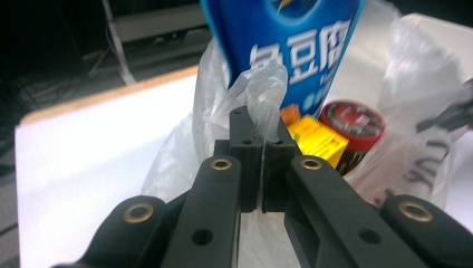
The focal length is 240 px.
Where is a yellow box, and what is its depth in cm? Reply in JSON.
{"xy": [320, 142], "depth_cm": 17.6}
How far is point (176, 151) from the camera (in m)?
0.281
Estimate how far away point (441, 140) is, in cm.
25.1
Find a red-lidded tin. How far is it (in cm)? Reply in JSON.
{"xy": [348, 116], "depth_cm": 25.2}
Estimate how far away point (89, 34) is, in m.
1.495
